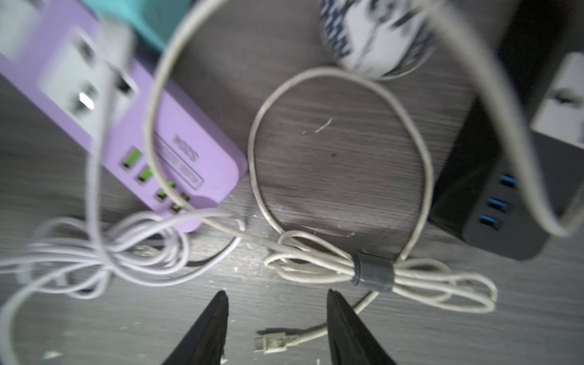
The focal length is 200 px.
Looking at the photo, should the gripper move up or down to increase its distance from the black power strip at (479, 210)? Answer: Down
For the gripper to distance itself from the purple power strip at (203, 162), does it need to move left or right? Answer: Right
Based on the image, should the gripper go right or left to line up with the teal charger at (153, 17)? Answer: Left
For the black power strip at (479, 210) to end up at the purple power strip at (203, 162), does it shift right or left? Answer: Left
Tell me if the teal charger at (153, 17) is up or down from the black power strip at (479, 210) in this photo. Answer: Up
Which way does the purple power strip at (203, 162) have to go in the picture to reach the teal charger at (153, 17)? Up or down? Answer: Up
